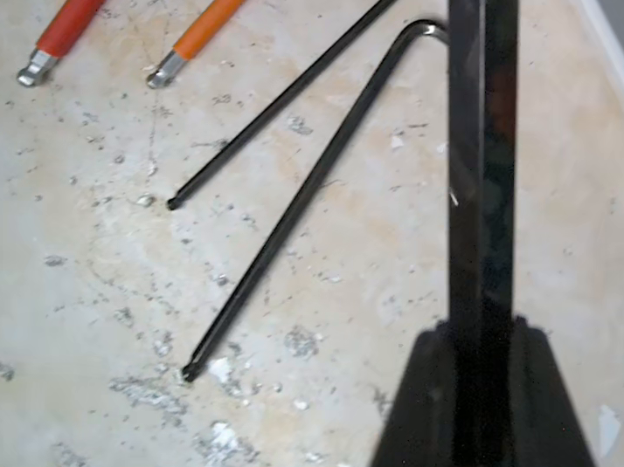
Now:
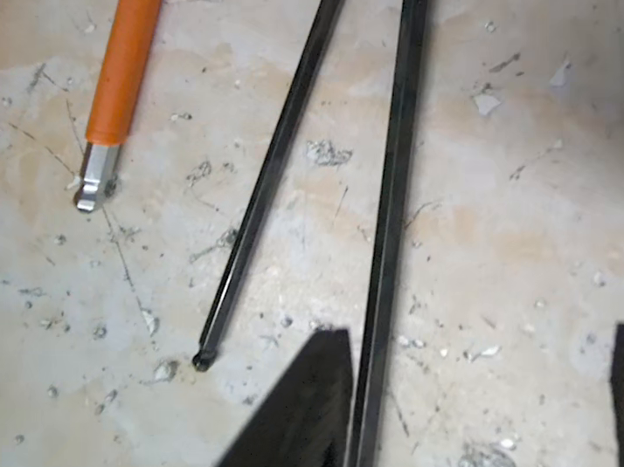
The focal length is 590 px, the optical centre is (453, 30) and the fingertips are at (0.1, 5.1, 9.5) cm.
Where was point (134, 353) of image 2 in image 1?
[132, 181]
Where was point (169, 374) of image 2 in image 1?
[147, 204]
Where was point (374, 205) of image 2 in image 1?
[310, 166]
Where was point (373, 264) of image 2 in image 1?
[293, 198]
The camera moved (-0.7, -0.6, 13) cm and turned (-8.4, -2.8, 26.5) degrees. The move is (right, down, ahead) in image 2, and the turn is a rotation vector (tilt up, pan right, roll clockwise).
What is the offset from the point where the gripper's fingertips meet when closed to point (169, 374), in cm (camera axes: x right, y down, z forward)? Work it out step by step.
In image 1: (147, 204)
Lens distortion: small
Without the rotation = (147, 204) rotated by (8.4, 2.8, -26.5) degrees = (277, 216)
Disparity in y = 216 - 374 = -158 px
Pixels from centre = 216 - 30 = 186 px
Depth = (focal length * move down - pixels from centre * move ahead) / disparity = (590 * (-0.6) - 186 * 13) / (-158) = (-354 - 2418) / (-158) = -2772 / (-158) = 17.5 cm
Right of the camera ≈ -8.5 cm
Down from the camera ≈ 9.6 cm
From the fingertips = (right, down, depth) - fingertips = (-8.5, 9.6, 17.5) - (0.1, 5.1, 9.5) = (-8.6, 4.5, 8.0) cm
If I closed now, would that point be between the fingertips? no
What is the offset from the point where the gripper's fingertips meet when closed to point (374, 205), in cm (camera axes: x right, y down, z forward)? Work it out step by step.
In image 1: (310, 166)
Lens distortion: small
Without the rotation = (310, 166) rotated by (8.4, 2.8, -26.5) degrees = (396, 120)
Disparity in y = 120 - 205 = -85 px
Pixels from centre = 120 - 30 = 90 px
Depth = (focal length * move down - pixels from centre * move ahead) / disparity = (590 * (-0.6) - 90 * 13) / (-85) = (-354 - 1170) / (-85) = -1524 / (-85) = 17.9 cm
Right of the camera ≈ -2.4 cm
Down from the camera ≈ 5.0 cm
From the fingertips = (right, down, depth) - fingertips = (-2.4, 5.0, 17.9) - (0.1, 5.1, 9.5) = (-2.5, -0.1, 8.4) cm
If I closed now, would that point be between the fingertips? no
